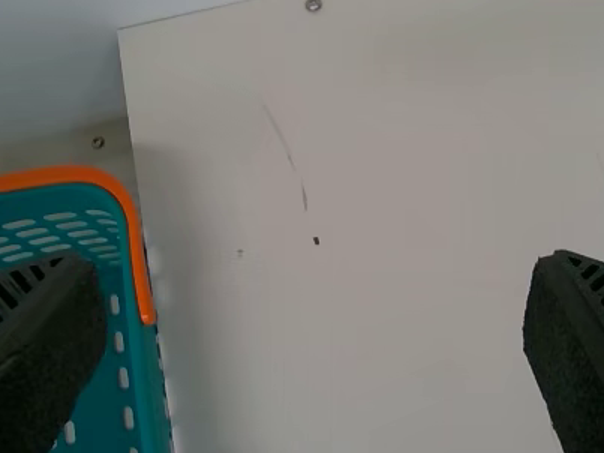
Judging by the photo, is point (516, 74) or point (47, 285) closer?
point (47, 285)

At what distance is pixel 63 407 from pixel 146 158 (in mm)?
399

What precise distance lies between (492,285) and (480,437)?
4.18 inches

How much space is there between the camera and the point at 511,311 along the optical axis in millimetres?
413

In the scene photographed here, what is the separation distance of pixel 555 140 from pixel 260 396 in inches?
11.75

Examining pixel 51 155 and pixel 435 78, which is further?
pixel 51 155

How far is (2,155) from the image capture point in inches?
25.35

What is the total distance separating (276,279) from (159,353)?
0.098 meters

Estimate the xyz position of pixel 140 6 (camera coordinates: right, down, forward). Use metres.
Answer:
(-0.135, -0.185, 0.502)

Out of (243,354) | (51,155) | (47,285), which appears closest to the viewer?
(47,285)

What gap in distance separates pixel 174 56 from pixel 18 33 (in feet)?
0.422

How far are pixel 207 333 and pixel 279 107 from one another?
189mm

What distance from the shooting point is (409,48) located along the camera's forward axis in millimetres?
485

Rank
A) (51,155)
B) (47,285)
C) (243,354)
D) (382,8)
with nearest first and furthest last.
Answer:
(47,285) < (243,354) < (382,8) < (51,155)

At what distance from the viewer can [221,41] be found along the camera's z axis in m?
0.509

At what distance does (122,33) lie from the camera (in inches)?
20.61

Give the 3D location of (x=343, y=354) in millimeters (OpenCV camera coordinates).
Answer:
(31, 91, 419)

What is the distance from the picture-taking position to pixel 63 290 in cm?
10.4

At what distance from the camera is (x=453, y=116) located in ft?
1.518

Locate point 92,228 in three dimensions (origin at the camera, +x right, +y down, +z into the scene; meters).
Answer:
(-0.174, 0.002, 0.505)

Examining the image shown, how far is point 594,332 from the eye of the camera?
0.285 feet

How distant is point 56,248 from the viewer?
53.1cm

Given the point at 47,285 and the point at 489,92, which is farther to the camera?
the point at 489,92
